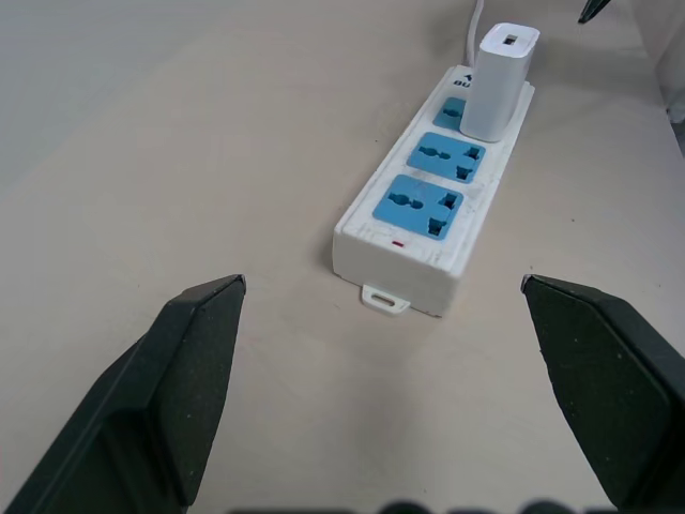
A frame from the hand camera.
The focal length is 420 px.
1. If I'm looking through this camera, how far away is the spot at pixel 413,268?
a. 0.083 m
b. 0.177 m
b
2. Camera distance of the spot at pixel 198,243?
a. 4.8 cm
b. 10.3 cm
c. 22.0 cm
c
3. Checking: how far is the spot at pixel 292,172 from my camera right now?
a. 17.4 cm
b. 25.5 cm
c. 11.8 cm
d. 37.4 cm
b
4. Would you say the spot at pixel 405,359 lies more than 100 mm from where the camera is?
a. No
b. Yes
b
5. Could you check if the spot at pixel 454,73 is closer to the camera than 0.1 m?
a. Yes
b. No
b
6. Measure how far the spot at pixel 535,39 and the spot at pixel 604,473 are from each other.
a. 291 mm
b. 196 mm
b
